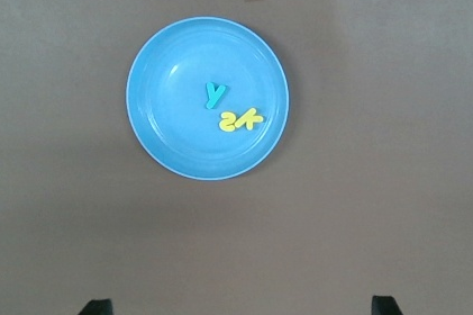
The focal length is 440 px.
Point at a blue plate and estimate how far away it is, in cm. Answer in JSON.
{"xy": [167, 136], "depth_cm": 55.2}
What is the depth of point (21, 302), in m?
0.602
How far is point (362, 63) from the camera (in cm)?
54.0
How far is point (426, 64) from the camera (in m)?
0.538
